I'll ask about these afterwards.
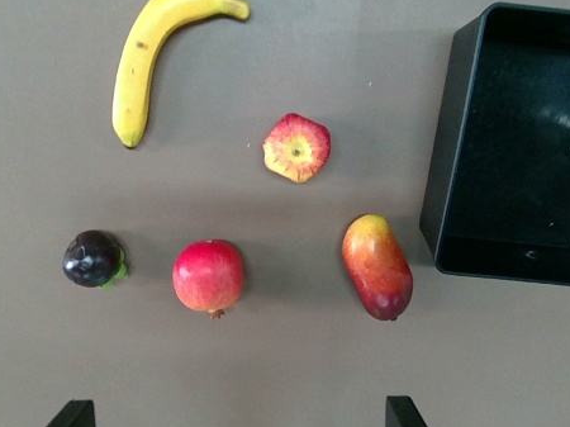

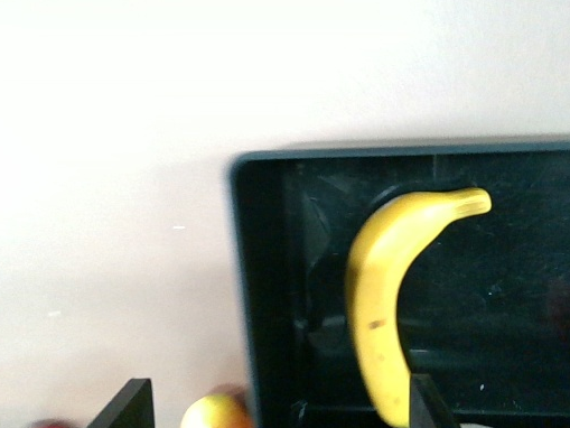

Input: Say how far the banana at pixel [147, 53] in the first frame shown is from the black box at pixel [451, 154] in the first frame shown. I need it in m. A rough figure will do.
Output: 0.31 m.
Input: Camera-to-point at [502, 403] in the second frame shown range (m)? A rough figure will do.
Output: 0.33 m.
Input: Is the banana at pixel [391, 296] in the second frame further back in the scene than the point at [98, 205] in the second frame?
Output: No.
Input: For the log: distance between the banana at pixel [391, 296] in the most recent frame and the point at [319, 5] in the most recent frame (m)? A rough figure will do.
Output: 0.19 m.
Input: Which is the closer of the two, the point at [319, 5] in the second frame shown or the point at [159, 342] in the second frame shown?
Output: The point at [319, 5] in the second frame shown.
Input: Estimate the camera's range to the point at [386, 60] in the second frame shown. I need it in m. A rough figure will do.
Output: 0.28 m.
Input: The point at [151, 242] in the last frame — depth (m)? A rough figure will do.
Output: 0.35 m.
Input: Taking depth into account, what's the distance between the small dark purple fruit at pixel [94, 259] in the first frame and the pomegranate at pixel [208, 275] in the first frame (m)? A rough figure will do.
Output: 0.13 m.
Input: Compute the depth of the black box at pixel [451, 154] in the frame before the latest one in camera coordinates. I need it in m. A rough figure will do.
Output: 0.46 m.
